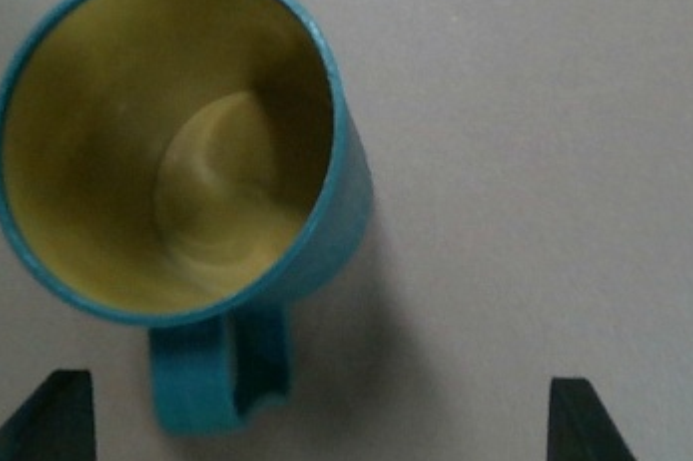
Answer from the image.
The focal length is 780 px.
The forward distance from the fingertips along the approach axis to the cup at column 180, row 176 is 100 mm.
To aim the arm at the cup at column 180, row 176, jog it 54 mm left and 37 mm up.
